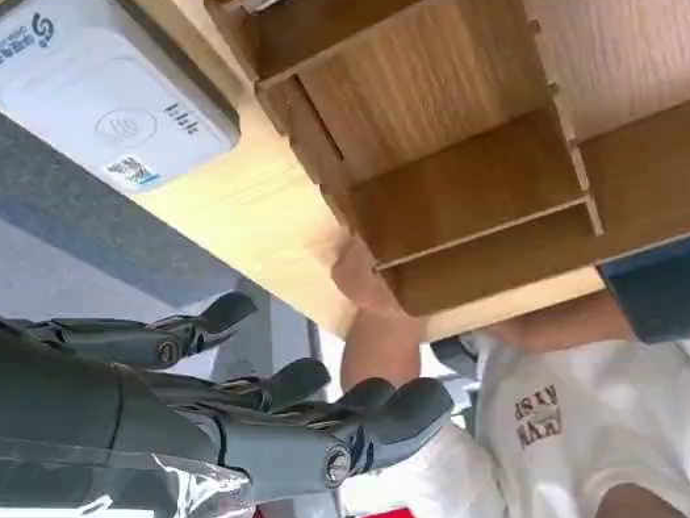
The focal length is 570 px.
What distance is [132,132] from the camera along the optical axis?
11.31 inches

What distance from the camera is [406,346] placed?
1.897ft

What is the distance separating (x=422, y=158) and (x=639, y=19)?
116mm

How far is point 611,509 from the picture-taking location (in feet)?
2.107

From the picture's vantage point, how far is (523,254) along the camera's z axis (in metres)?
0.296

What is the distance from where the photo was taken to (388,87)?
275mm

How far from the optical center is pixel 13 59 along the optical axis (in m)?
0.239

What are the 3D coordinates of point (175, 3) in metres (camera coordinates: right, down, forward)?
(-0.082, -0.123, 0.264)

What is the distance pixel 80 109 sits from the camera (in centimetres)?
26.8

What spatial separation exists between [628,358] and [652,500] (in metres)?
0.162

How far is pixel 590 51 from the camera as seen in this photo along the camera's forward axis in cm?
27.4

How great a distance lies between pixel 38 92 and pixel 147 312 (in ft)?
6.331

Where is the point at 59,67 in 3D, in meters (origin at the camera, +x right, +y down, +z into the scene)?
(-0.130, -0.087, 0.247)

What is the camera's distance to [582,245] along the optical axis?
286mm

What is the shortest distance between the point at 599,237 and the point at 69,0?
0.868 feet

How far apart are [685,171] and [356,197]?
0.161m

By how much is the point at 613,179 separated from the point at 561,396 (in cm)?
50.5

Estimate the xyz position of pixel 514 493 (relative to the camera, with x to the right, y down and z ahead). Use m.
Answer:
(0.204, 0.285, 0.714)
